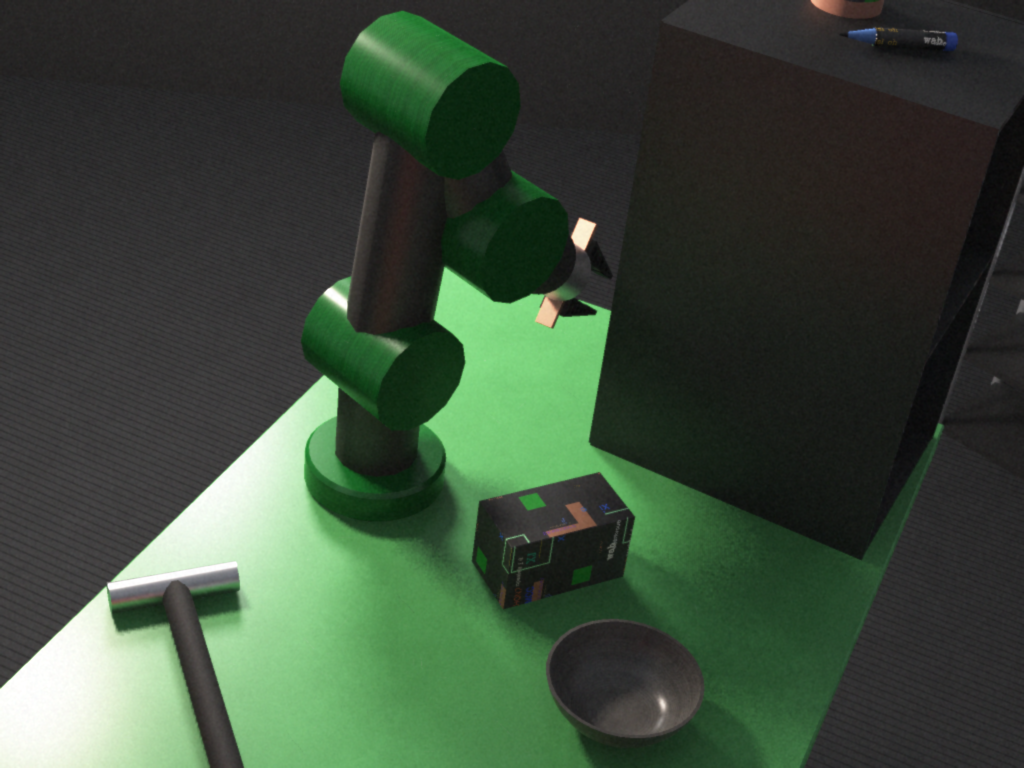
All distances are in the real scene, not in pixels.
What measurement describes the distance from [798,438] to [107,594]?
642mm

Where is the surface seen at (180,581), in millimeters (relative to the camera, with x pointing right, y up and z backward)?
(-285, -170, -1367)

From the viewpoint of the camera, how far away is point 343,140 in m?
3.948

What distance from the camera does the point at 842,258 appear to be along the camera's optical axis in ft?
4.507

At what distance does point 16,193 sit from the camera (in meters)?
3.584

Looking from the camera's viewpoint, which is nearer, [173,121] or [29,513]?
[29,513]

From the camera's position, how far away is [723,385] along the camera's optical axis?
1502 mm

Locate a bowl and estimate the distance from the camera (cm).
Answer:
[624,682], 135.4 cm

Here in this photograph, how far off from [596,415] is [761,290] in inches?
9.71

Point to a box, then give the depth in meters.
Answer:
(552, 539), 1.389 meters

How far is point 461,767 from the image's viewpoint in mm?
1267

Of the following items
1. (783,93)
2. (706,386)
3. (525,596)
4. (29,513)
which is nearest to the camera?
(783,93)

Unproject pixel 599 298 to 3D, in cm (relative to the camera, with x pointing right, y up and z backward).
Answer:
(19.2, 18.8, -348.9)

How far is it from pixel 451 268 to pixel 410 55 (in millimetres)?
197

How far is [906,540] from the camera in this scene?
293.6 centimetres

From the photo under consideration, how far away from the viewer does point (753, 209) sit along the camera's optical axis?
1394 mm

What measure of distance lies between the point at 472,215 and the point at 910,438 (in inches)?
23.50

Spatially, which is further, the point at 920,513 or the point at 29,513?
the point at 920,513

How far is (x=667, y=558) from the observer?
1.494 metres
